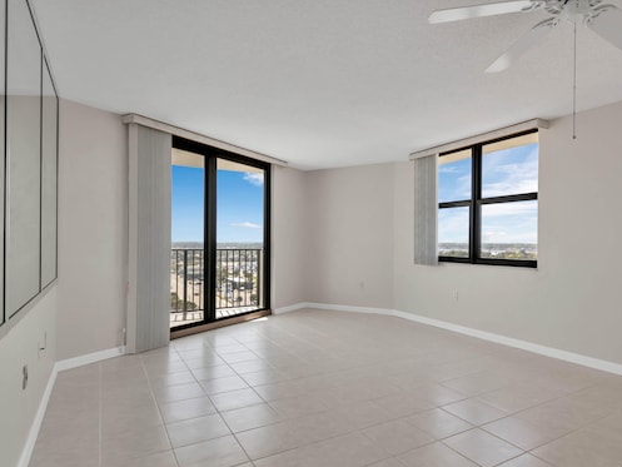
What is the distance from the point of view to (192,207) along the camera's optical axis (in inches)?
197

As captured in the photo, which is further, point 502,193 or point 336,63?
point 502,193

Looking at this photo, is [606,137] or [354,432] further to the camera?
[606,137]

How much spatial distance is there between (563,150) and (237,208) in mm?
4303

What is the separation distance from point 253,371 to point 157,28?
274 cm

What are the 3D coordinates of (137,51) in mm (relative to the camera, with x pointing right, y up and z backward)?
(-1165, 1225, -2667)

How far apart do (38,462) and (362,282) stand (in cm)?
475

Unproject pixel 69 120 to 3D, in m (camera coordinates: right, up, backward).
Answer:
(-2.18, 1.02, -3.61)

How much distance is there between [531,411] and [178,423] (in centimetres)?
243

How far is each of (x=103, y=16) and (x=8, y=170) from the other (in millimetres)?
1118

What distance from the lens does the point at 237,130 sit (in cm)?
448

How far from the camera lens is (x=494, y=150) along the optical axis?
4561mm

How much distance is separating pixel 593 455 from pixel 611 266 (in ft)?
6.69

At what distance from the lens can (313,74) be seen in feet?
9.53

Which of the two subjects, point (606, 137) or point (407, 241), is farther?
point (407, 241)

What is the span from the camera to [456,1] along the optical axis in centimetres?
200

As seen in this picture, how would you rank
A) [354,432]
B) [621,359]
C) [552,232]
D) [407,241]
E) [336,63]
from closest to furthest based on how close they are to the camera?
[354,432] < [336,63] < [621,359] < [552,232] < [407,241]

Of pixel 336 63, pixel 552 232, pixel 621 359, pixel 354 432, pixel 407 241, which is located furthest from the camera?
pixel 407 241

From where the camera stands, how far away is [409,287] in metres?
5.64

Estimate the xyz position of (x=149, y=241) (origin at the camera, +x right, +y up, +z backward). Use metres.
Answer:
(-1.70, -0.08, -4.11)

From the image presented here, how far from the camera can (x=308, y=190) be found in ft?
22.0

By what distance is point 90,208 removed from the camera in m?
3.73

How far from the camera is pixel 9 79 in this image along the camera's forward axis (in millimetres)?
1748
